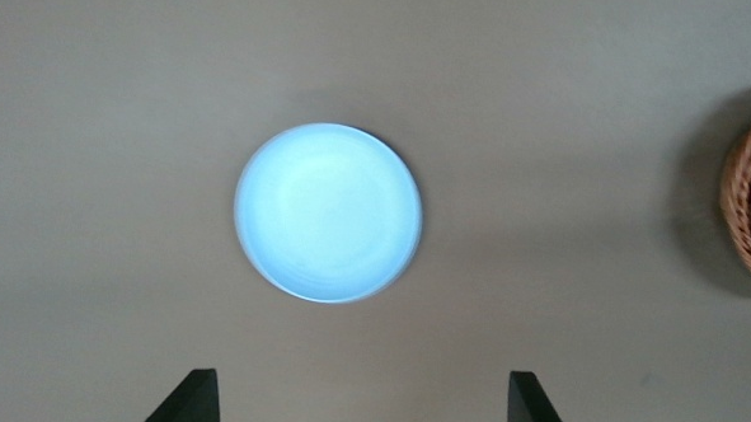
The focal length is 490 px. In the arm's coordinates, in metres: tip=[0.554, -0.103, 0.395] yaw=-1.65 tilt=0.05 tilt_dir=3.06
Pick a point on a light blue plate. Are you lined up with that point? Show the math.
Light blue plate: pixel (327, 198)
Where the gripper would land: (385, 220)
Offset right in the image ≈ -0.065 m
Offset up in the image ≈ 0.025 m
Image right, in the arm's axes = (cos(yaw), sin(yaw)) = (cos(-1.65), sin(-1.65)) = (-0.079, -0.997)
Image up, in the arm's axes = (-sin(yaw), cos(yaw)) = (0.997, -0.079)
Move = offset right · image right + offset up · image up = -0.065 · (-0.079, -0.997) + 0.025 · (0.997, -0.079) = (0.030, 0.063) m
New position = tip + move = (0.554, -0.103) + (0.030, 0.063) = (0.584, -0.040) m
Distance to move = √(0.030² + 0.063²) = 0.070 m
Lined up (within 0.02 m)? 0.070 ≥ 0.02, so no
